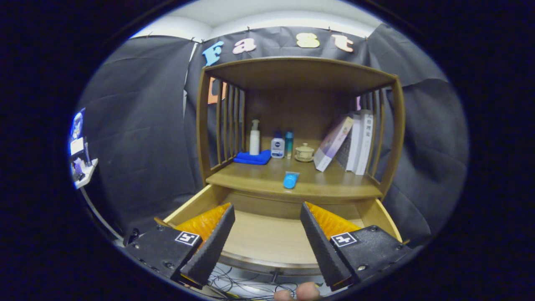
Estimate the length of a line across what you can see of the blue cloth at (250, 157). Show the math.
Real size ≈ 15.1 cm
Edge pixels: (235, 157), (270, 157)
Apparent size = 270 - 235 = 35 px
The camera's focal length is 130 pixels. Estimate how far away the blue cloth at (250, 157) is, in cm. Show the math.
Depth = focal length × real size / apparent size = 130 × 15.1 / 35 = 56.1 cm
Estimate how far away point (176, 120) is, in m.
0.890
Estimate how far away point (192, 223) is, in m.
0.085
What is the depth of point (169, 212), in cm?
90.3
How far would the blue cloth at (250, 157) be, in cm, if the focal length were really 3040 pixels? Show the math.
Depth = focal length × real size / apparent size = 3040 × 15.1 / 35 = 1311.5 cm
